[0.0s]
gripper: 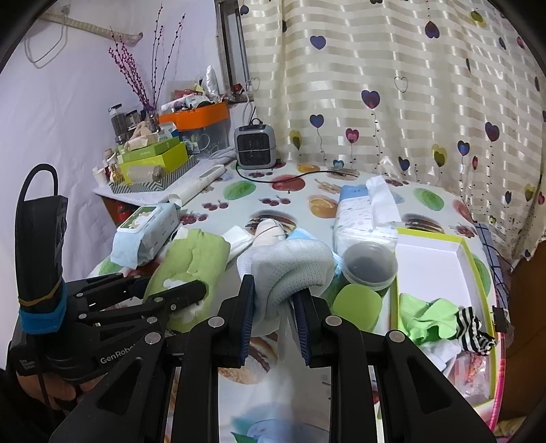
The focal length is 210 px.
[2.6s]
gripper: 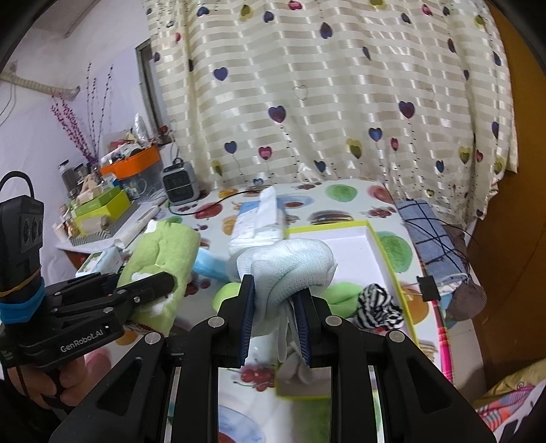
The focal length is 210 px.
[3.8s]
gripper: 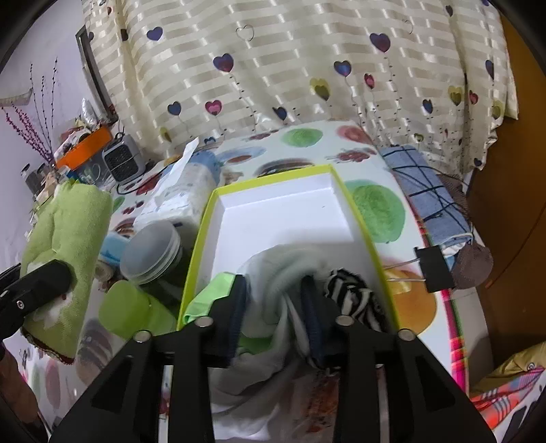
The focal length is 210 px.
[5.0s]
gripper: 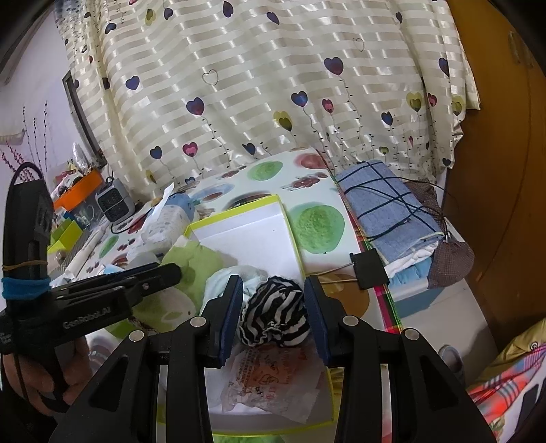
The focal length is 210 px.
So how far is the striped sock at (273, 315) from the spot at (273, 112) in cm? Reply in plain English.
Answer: The 3D distance between the striped sock at (273, 315) and the spot at (273, 112) comes to 59.7 centimeters.
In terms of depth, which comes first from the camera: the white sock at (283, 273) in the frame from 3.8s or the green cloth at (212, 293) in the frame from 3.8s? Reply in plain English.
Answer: Between the white sock at (283, 273) in the frame from 3.8s and the green cloth at (212, 293) in the frame from 3.8s, the one that comes first in depth is the white sock.
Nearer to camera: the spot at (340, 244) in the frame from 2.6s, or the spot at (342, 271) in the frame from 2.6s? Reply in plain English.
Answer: Of the spot at (340, 244) in the frame from 2.6s and the spot at (342, 271) in the frame from 2.6s, the lower depth value goes to the spot at (342, 271) in the frame from 2.6s.
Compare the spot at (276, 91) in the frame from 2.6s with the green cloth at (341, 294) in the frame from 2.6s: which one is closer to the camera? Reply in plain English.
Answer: In the comparison between the spot at (276, 91) in the frame from 2.6s and the green cloth at (341, 294) in the frame from 2.6s, the closer to the camera is the green cloth at (341, 294) in the frame from 2.6s.
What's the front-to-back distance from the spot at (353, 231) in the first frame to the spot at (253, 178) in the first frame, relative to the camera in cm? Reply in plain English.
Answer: How much farther the spot at (253, 178) in the first frame is than the spot at (353, 231) in the first frame from the camera: 30.3 centimeters.
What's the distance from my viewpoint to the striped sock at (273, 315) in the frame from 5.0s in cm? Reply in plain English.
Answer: The depth at the striped sock at (273, 315) in the frame from 5.0s is 15.3 centimeters.
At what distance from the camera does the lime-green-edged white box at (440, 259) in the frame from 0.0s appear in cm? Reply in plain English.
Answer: In camera coordinates, the lime-green-edged white box at (440, 259) in the frame from 0.0s has a depth of 26.6 centimeters.
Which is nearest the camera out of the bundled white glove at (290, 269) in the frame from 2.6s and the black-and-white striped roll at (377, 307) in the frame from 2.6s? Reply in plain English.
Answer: Comparing the bundled white glove at (290, 269) in the frame from 2.6s and the black-and-white striped roll at (377, 307) in the frame from 2.6s, the smaller distance from the camera belongs to the bundled white glove.
